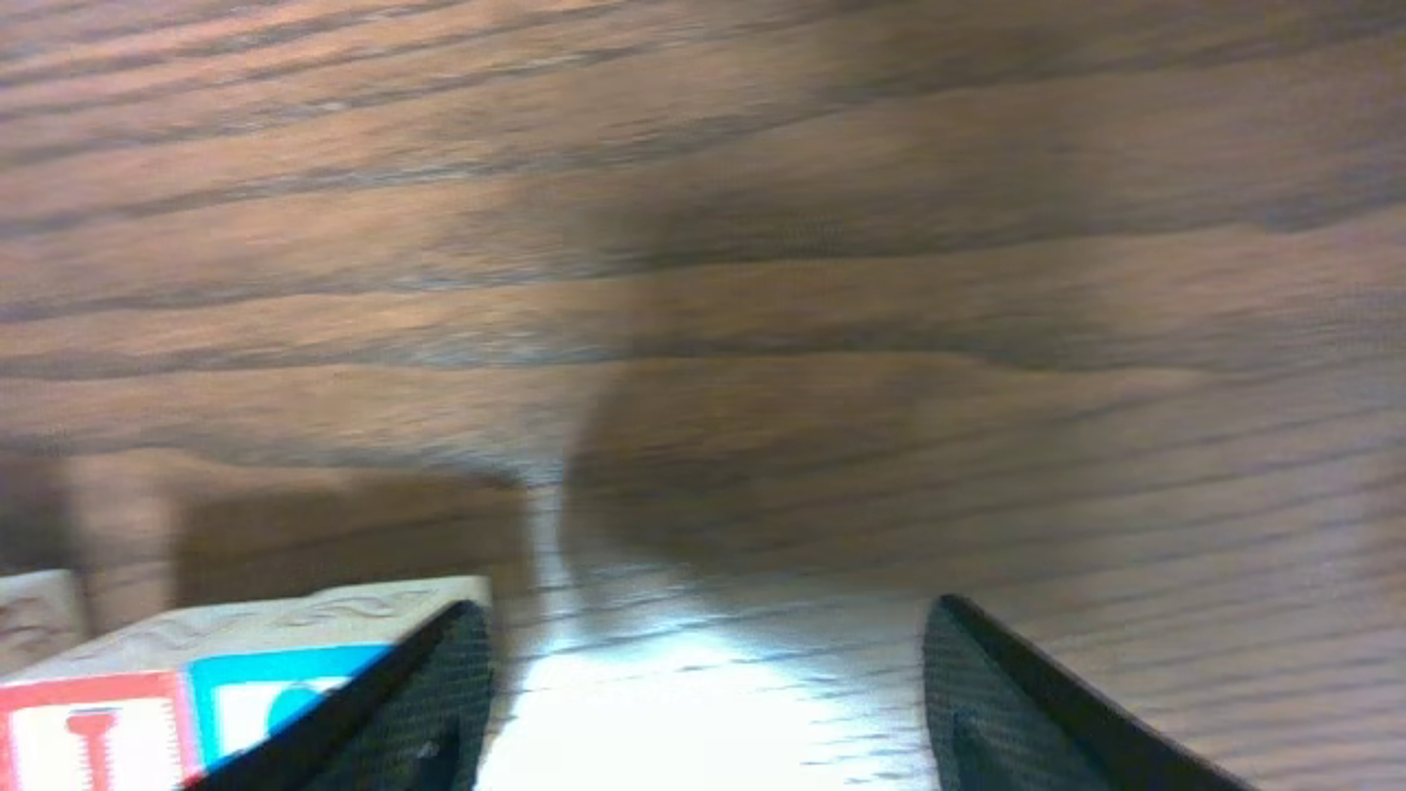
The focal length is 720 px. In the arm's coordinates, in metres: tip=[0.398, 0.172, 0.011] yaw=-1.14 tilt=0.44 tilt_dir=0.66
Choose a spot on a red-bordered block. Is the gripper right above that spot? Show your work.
Red-bordered block: at (95, 732)
Where the gripper would land: (710, 604)
Error right in the picture ≈ -0.080 m
Error up in the picture ≈ -0.012 m
Picture right, in the arm's axes = (cos(yaw), sin(yaw)) = (cos(-1.14), sin(-1.14)) = (0.418, -0.909)
Picture up, in the arm's axes = (-sin(yaw), cos(yaw)) = (0.909, 0.418)
Move = error right * picture right + error up * picture up = -0.080 * (0.418, -0.909) + (-0.012) * (0.909, 0.418) = (-0.044, 0.068) m
Goal = tip + move = (0.398, 0.172) + (-0.044, 0.068) = (0.354, 0.240) m
Distance to move = sqrt((-0.044)^2 + 0.068^2) = 0.081 m
Lined up (within 0.02 m)? 0.081 >= 0.02, so no
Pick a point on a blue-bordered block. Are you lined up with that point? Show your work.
Blue-bordered block: at (251, 688)
Where the gripper would land: (710, 604)
Error right in the picture ≈ -0.057 m
Error up in the picture ≈ -0.005 m
Picture right, in the arm's axes = (cos(yaw), sin(yaw)) = (cos(-1.14), sin(-1.14)) = (0.418, -0.909)
Picture up, in the arm's axes = (-sin(yaw), cos(yaw)) = (0.909, 0.418)
Move = error right * picture right + error up * picture up = -0.057 * (0.418, -0.909) + (-0.005) * (0.909, 0.418) = (-0.028, 0.050) m
Goal = tip + move = (0.398, 0.172) + (-0.028, 0.050) = (0.370, 0.222) m
Distance to move = sqrt((-0.028)^2 + 0.050^2) = 0.057 m
Lined up (within 0.02 m)? 0.057 >= 0.02, so no
